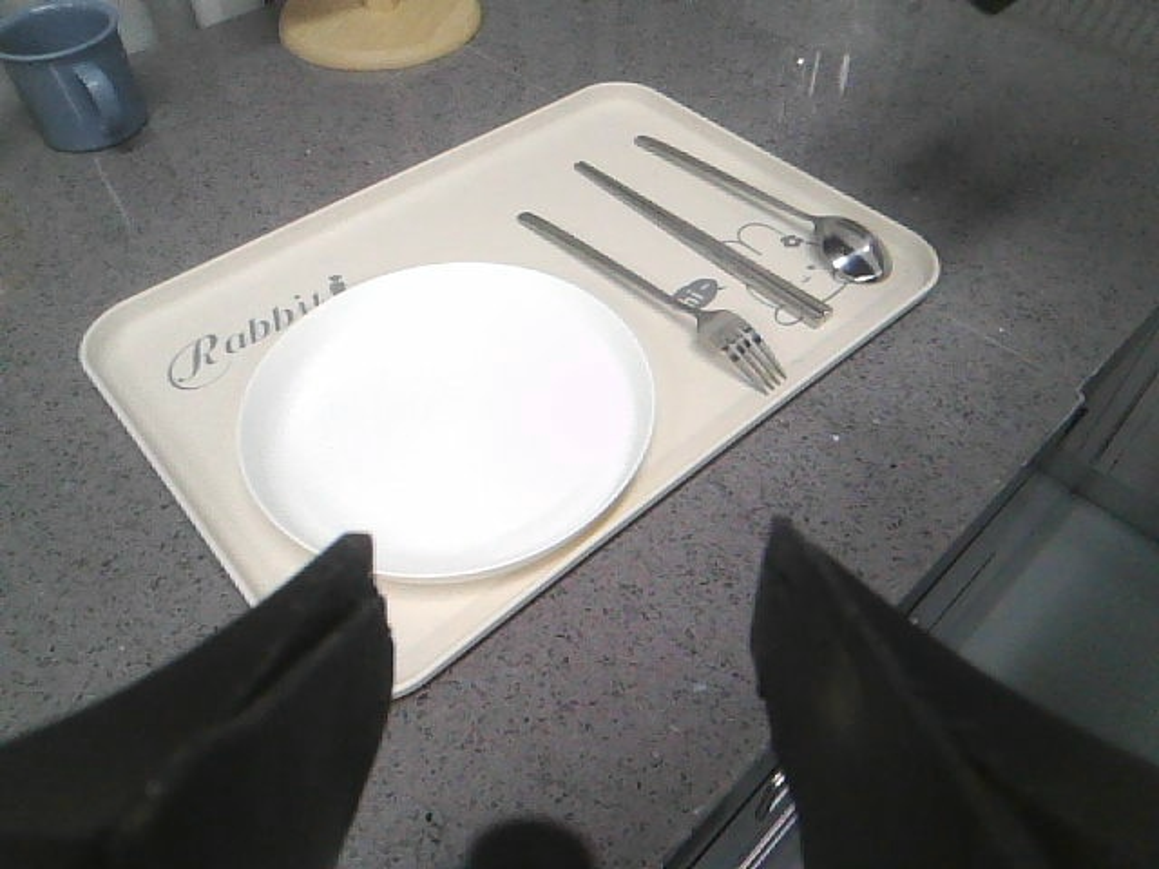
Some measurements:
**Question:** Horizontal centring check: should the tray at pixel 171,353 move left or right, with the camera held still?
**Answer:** right

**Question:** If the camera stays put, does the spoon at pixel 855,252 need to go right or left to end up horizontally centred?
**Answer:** left

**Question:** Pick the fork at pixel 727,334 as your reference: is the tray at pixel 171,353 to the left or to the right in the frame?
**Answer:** left

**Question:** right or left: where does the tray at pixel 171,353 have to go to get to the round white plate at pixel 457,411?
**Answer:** right

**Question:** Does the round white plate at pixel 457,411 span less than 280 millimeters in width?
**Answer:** yes

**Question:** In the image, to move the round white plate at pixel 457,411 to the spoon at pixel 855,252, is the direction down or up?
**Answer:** up

